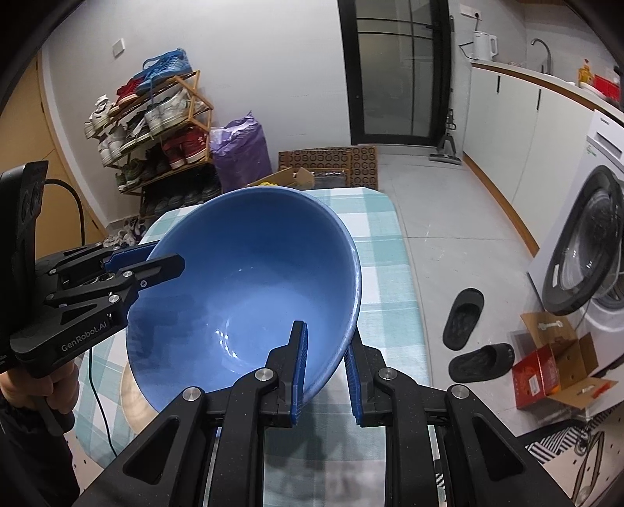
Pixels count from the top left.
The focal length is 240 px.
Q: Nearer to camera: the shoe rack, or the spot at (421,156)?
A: the shoe rack
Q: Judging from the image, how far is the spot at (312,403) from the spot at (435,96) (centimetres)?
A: 196.0 centimeters
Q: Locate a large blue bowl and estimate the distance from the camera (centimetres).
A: (242,281), 20.7 centimeters
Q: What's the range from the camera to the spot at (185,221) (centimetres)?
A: 17.4 centimeters
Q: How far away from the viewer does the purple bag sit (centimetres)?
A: 84.0 centimeters
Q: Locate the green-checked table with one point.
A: (382,273)
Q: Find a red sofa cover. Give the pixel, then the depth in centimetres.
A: I'd need a view that shows the red sofa cover, and this one doesn't.
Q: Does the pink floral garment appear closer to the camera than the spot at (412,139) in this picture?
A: I can't tell, because I don't see any pink floral garment.
